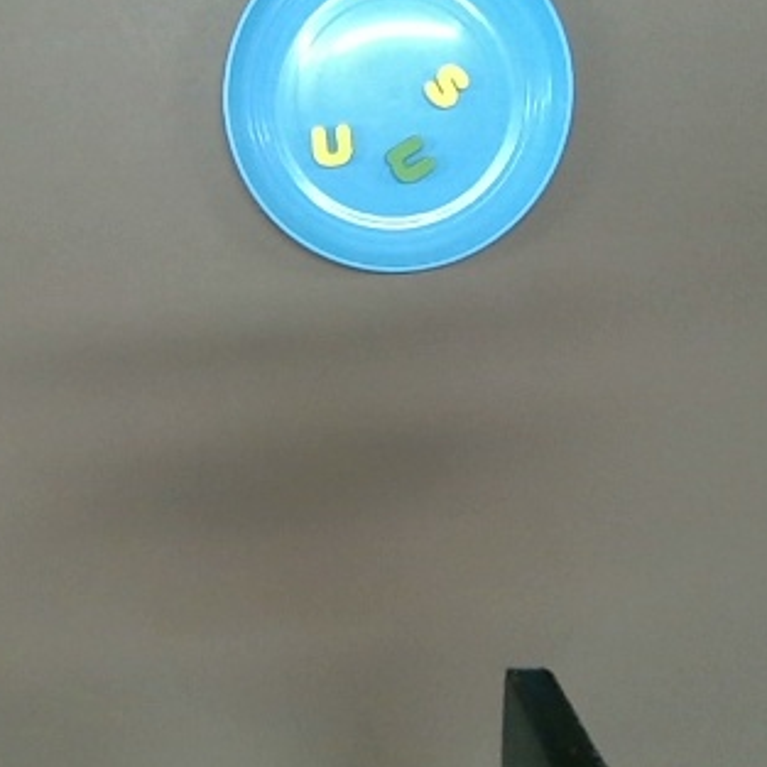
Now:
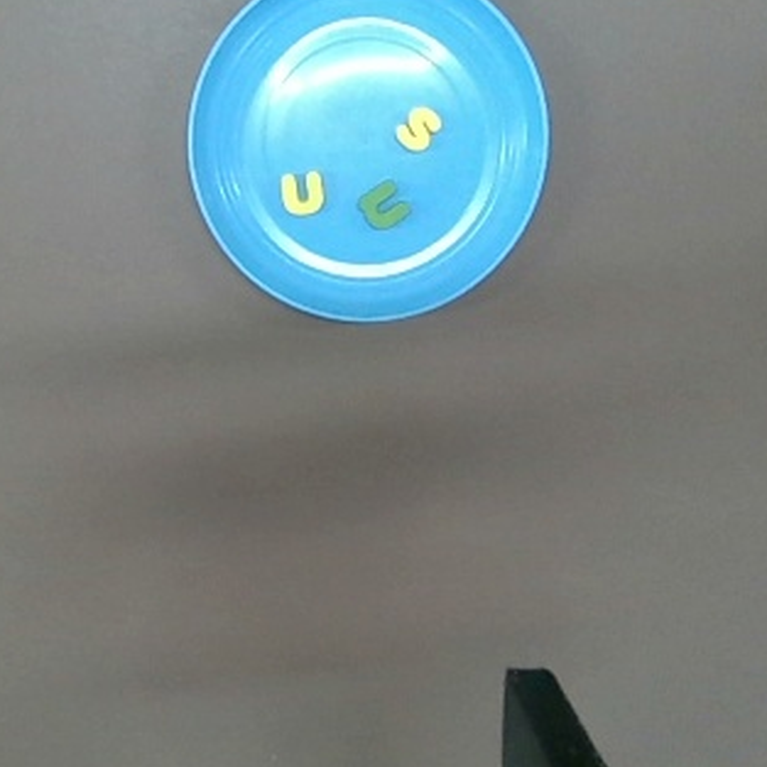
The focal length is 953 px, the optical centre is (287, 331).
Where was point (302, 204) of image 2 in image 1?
[331, 156]
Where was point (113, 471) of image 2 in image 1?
[138, 412]
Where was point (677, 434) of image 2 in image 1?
[685, 393]
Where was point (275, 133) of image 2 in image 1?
[307, 87]
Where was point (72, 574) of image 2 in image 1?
[93, 512]
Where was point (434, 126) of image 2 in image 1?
[462, 83]
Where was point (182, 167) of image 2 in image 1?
[216, 117]
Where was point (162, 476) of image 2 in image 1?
[185, 418]
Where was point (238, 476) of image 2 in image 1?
[259, 421]
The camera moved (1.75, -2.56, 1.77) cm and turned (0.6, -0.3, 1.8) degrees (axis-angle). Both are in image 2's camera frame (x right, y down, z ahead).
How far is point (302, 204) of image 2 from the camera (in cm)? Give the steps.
Match in image 1: (331, 156)
Lens distortion: small
Without the rotation = (331, 156) rotated by (-0.6, 0.3, -1.8) degrees = (331, 165)
Shift in y = 165 - 204 = -39 px
Pixels from centre = 165 - 331 = -166 px
Depth = (focal length * move down - pixels from centre * move ahead) / shift = (953 * (-2.56) - (-166) * 1.77) / (-39) = (-2439.68 - (-293.82)) / (-39) = -2145.86 / (-39) = 55.0 cm
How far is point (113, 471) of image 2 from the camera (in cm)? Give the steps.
Match in image 1: (138, 412)
Lens distortion: small
Without the rotation = (138, 412) rotated by (-0.6, 0.3, -1.8) degrees = (146, 427)
Shift in y = 427 - 471 = -44 px
Pixels from centre = 427 - 331 = 96 px
Depth = (focal length * move down - pixels from centre * move ahead) / shift = (953 * (-2.56) - 96 * 1.77) / (-44) = (-2439.68 - 169.92) / (-44) = -2609.6 / (-44) = 59.3 cm
